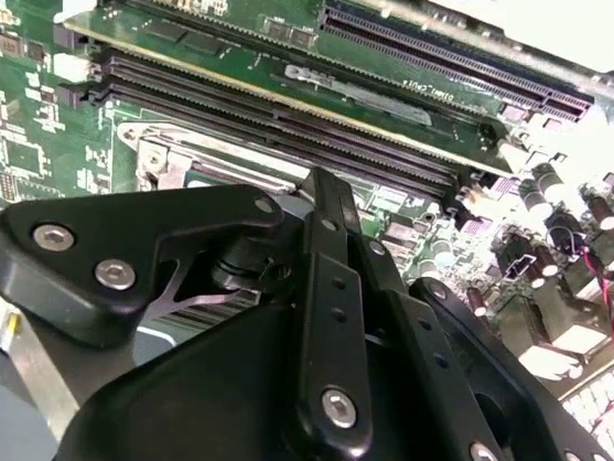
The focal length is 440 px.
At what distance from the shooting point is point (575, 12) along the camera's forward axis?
6.8 centimetres

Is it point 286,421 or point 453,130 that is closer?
point 286,421

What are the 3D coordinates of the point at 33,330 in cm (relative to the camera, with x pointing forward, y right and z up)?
(6.7, -4.3, -1.6)

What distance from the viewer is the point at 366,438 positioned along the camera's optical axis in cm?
6.1

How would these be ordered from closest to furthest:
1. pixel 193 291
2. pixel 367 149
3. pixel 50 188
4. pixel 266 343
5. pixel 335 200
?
pixel 266 343, pixel 193 291, pixel 335 200, pixel 367 149, pixel 50 188

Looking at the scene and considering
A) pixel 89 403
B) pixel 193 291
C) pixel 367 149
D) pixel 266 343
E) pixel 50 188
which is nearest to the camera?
pixel 89 403

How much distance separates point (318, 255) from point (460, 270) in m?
0.12

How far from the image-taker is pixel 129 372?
62 millimetres

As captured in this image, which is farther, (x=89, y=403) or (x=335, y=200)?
(x=335, y=200)

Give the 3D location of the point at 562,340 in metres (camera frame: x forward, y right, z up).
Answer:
(0.183, 0.105, -0.045)

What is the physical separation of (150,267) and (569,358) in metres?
0.18

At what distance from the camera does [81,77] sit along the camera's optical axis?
13.7cm

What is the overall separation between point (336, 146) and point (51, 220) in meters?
0.11

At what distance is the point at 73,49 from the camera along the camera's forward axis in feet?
0.47

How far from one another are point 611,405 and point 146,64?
0.697 ft

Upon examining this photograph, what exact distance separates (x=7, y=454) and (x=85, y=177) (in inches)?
4.87

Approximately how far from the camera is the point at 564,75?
0.07 metres

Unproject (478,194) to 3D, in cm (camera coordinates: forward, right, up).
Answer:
(15.5, 6.0, 1.3)

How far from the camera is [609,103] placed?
5.76 inches

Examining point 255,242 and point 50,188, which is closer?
point 255,242

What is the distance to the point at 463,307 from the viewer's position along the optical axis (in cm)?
11.9

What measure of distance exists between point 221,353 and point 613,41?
0.08 metres

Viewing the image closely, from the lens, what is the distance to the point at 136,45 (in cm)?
11.4
